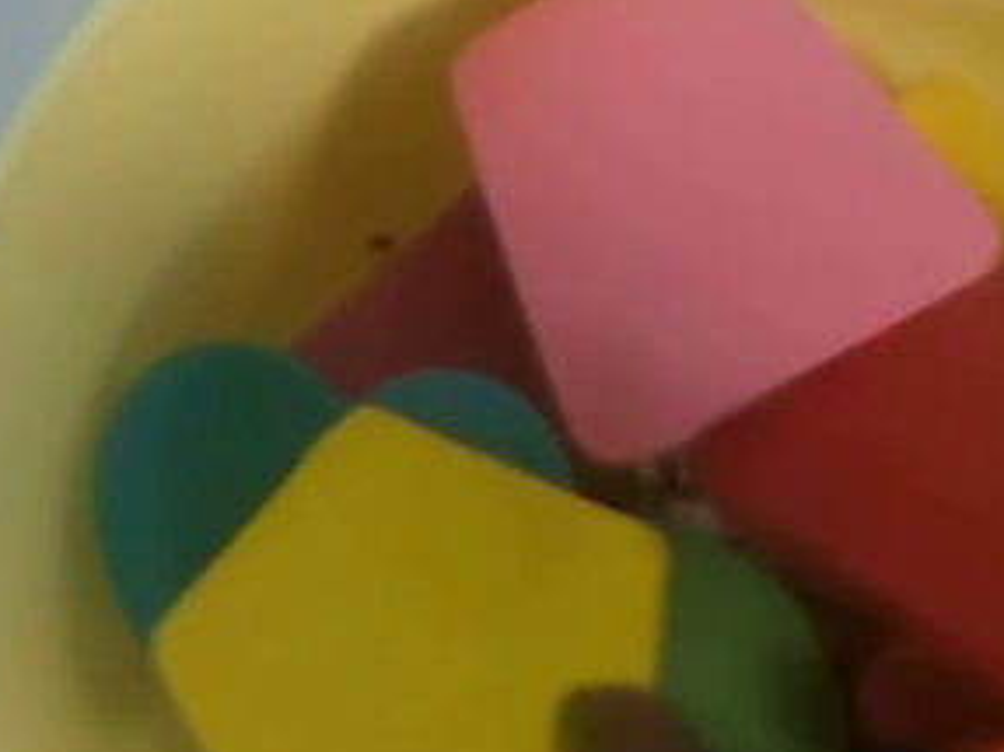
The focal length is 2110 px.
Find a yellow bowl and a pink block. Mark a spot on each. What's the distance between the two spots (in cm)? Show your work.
Yellow bowl: at (229, 134), depth ~ 16.0 cm
Pink block: at (718, 211), depth ~ 15.7 cm
Offset across the image ~ 3.7 cm
Depth offset = 16.0 - 15.7 = 0.3 cm
Total distance = sqrt(offset across the image**2 + depth offset**2) = sqrt(3.7**2 + 0.3**2) = 3.7 cm
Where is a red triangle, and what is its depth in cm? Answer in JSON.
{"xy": [970, 473], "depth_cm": 15.0}
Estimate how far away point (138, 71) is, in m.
0.146
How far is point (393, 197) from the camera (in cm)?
17.7
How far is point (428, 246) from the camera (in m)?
0.171
